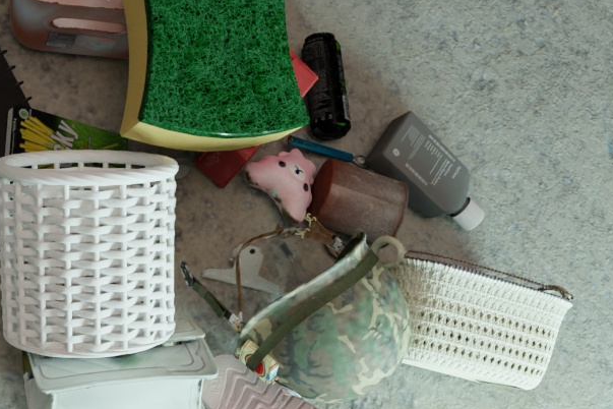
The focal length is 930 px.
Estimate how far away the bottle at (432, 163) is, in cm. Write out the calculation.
Edges: (382, 131), (477, 226)
Actual size ≈ 18.0 cm
Size in the image = √((477 - 382)² + (226 - 131)²) = 134 px
Distance = focal length × actual size / size in the image = 930 × 18.0 / 134 = 124.9 cm
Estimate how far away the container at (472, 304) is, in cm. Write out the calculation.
Edges: (372, 246), (571, 307)
Actual size ≈ 25.8 cm
Size in the image = √((571 - 372)² + (307 - 246)²) = 208 px
Distance = focal length × actual size / size in the image = 930 × 25.8 / 208 = 115.4 cm
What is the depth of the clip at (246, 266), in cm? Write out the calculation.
Edges: (203, 271), (282, 290)
Actual size ≈ 10.1 cm
Size in the image = √((282 - 203)² + (290 - 271)²) = 81 px
Distance = focal length × actual size / size in the image = 930 × 10.1 / 81 = 116.0 cm
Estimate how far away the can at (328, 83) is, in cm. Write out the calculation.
Edges: (317, 32), (332, 140)
Actual size ≈ 14.4 cm
Size in the image = √((332 - 317)² + (140 - 32)²) = 109 px
Distance = focal length × actual size / size in the image = 930 × 14.4 / 109 = 122.9 cm
